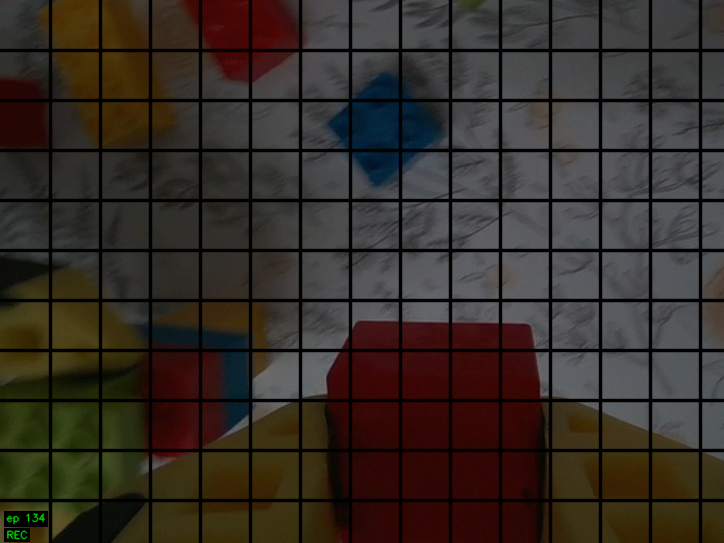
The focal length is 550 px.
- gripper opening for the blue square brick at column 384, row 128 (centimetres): 3.3
